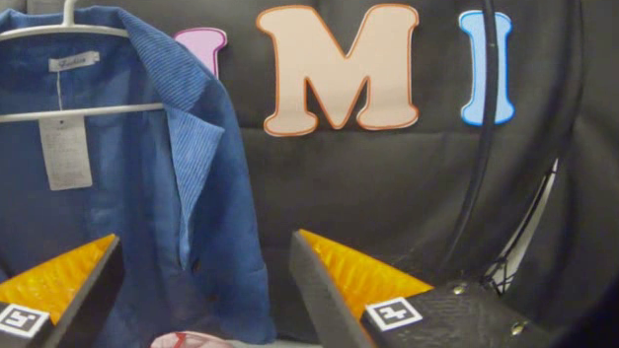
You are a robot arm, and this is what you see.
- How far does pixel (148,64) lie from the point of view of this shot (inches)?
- 10.5 inches
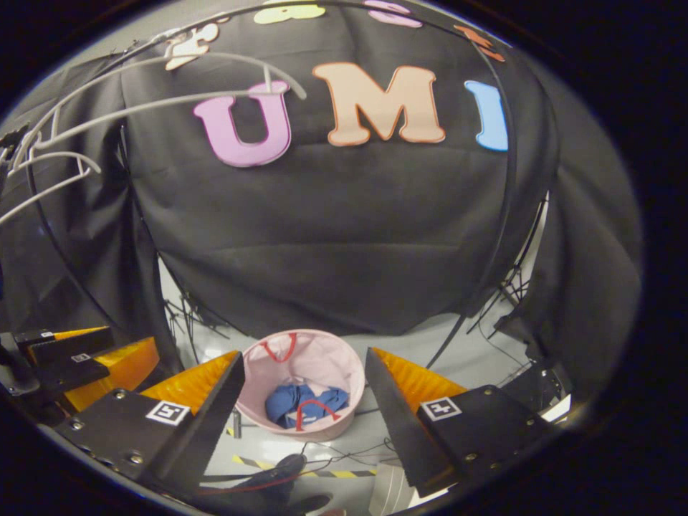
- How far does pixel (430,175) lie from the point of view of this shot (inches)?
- 23.4 inches
